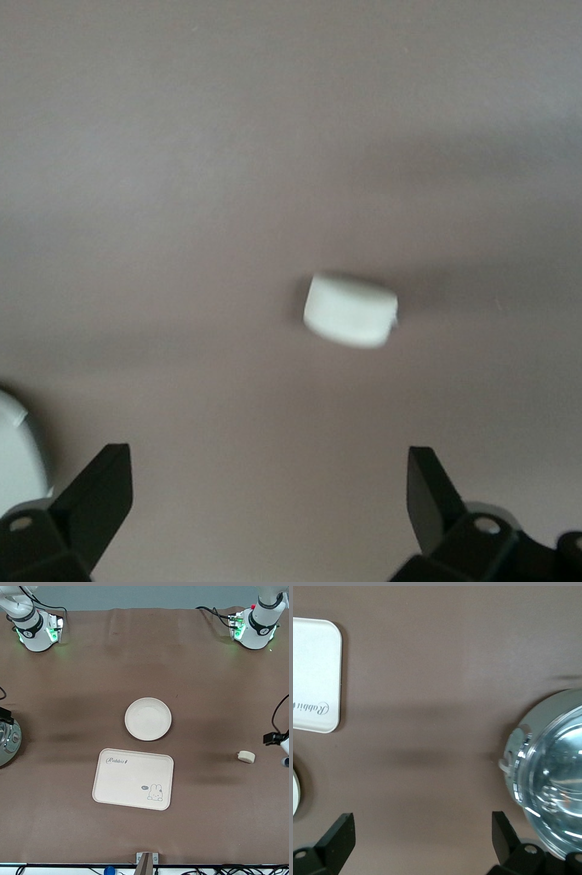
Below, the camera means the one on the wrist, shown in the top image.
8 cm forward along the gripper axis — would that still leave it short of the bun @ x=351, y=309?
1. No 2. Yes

2

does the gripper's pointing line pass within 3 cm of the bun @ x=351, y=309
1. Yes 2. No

2

